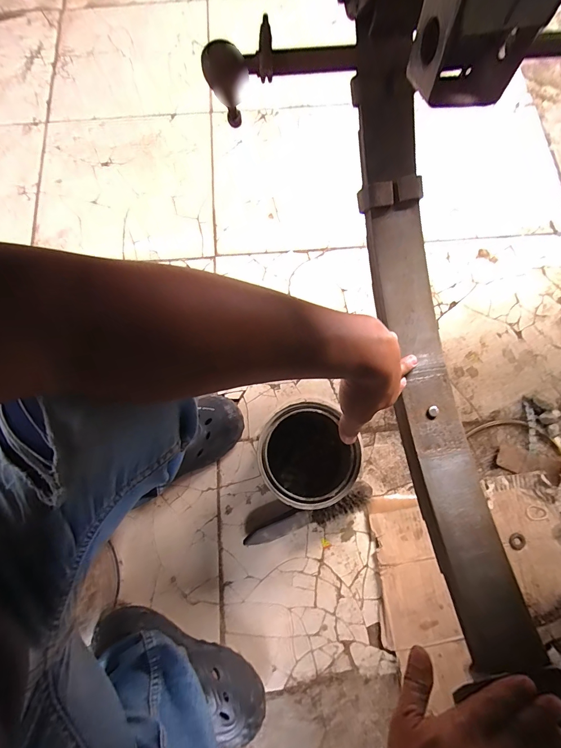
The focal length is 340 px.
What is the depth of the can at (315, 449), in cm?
56.1
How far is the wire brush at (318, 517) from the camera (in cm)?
59.3
